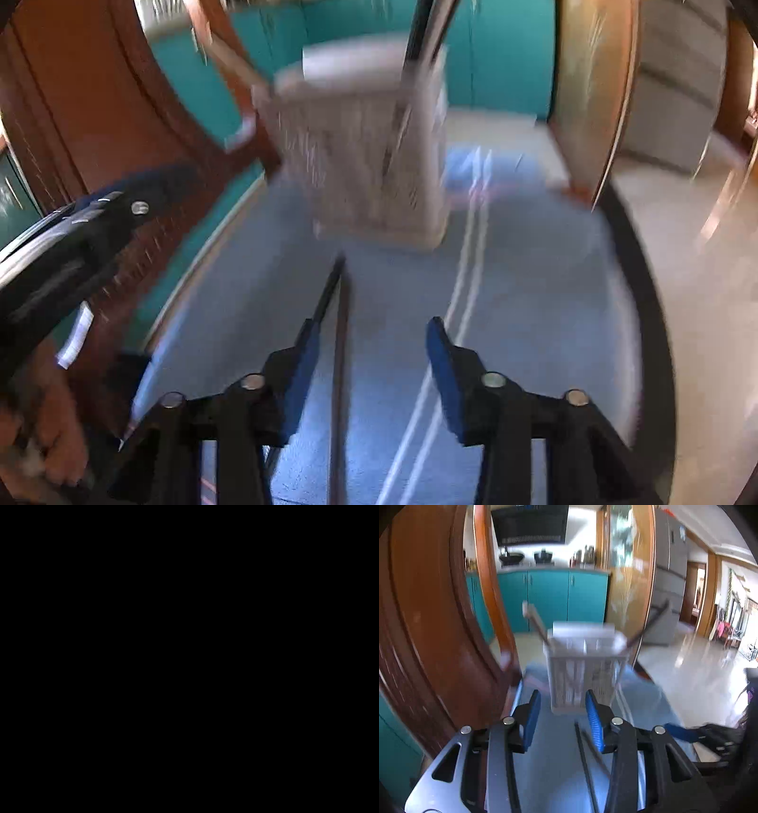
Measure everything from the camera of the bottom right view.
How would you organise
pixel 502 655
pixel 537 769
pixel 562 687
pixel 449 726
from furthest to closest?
pixel 502 655, pixel 562 687, pixel 537 769, pixel 449 726

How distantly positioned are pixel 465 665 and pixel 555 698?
18.1 cm

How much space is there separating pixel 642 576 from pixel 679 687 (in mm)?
994

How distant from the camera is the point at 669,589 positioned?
47.76 inches

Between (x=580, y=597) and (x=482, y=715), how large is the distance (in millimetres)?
1461

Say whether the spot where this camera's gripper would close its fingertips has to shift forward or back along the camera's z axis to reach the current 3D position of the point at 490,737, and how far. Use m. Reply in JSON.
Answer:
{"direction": "back", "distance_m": 0.070}

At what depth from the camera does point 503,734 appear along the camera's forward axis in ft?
0.21

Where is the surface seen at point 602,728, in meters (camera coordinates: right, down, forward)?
(0.023, 0.040, 0.074)

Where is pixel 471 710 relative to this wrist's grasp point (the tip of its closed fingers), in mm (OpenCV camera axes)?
(-118, 33, 23)

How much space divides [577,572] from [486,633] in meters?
1.10

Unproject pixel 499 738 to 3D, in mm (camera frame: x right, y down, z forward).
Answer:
(-32, 40, 60)

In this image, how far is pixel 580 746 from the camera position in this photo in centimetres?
23.4

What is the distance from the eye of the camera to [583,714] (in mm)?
302

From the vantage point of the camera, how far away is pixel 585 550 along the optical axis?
141.2 centimetres

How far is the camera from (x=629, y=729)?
0.226 ft

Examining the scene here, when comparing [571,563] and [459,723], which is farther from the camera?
[571,563]

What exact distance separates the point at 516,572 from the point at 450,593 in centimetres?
136.8

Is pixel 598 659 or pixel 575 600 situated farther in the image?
pixel 575 600

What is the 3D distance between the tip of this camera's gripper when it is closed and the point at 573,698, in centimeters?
16.4

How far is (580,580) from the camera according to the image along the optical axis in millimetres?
1317

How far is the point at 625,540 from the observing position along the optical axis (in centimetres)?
87.7

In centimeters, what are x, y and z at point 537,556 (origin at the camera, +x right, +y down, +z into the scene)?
(-28.5, -113.5, 133.2)

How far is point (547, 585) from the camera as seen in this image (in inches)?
51.99

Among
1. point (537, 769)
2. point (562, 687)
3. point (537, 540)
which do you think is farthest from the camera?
point (537, 540)

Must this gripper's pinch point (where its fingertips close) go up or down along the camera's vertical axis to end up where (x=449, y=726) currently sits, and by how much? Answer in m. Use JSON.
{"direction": "down", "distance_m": 0.036}

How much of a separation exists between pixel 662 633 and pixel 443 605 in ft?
6.62

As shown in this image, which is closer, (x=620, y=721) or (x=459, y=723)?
(x=620, y=721)
